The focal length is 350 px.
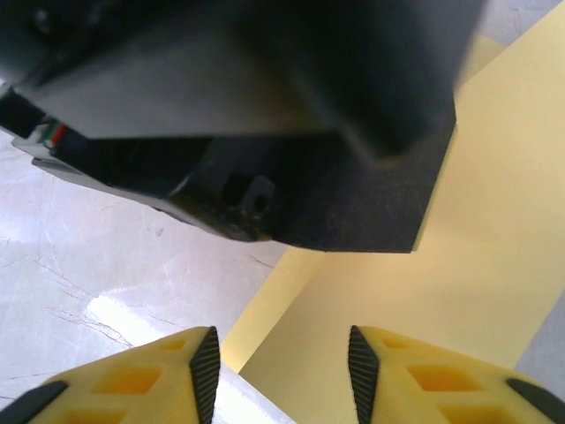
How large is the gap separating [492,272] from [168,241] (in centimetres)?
14.5

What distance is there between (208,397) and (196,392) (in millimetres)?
13

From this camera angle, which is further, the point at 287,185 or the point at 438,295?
the point at 438,295

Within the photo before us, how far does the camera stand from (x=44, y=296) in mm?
166

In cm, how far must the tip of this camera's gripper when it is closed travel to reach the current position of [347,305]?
6.2

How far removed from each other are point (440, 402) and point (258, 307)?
10.5 centimetres

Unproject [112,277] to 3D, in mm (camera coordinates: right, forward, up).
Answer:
(-79, 164, -31)

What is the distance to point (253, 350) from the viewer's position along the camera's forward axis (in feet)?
0.49

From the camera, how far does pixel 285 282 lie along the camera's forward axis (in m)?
0.15

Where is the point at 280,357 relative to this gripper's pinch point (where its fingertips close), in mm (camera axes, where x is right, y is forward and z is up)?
(-1, 54, -26)

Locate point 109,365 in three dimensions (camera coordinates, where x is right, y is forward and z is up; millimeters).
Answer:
(-34, 69, -31)

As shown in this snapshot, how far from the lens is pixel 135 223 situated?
0.17 m

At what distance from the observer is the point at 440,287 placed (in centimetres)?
14.6

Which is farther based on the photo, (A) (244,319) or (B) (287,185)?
(A) (244,319)

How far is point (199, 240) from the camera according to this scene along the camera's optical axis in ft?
0.53

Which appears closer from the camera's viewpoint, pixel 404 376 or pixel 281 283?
pixel 404 376

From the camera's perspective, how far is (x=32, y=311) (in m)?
0.17

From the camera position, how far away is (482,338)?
0.14 meters

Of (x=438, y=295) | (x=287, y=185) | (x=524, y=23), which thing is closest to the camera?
(x=287, y=185)

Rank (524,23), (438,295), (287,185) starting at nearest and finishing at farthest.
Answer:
1. (287,185)
2. (438,295)
3. (524,23)

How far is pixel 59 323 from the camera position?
0.16m

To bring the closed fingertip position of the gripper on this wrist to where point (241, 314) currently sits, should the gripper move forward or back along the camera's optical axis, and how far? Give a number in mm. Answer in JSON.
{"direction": "forward", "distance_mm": 62}

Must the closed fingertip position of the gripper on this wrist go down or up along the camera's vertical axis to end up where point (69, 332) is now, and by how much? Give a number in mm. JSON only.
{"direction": "down", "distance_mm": 21}

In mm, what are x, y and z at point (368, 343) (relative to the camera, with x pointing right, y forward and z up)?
(20, 77, -29)

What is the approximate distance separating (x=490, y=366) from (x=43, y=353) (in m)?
0.18

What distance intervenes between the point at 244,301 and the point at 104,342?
0.222 feet

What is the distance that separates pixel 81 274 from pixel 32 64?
15.0 cm
